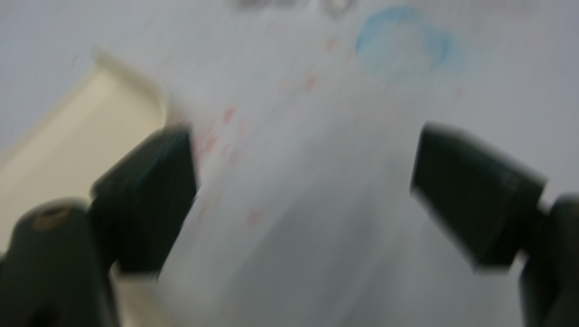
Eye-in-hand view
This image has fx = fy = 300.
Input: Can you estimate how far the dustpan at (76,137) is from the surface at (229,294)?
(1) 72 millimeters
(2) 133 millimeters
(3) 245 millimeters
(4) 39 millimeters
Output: (2)
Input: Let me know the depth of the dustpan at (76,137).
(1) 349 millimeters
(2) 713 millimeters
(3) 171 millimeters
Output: (3)
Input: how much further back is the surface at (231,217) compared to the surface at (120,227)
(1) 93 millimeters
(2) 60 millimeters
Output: (2)
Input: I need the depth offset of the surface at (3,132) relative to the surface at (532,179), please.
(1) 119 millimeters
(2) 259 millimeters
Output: (1)
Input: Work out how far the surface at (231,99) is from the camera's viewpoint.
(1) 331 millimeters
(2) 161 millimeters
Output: (2)
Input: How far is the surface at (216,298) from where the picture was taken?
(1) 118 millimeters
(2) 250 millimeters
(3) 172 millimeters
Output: (1)
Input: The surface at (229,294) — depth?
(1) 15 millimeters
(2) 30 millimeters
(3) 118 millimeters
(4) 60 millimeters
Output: (3)
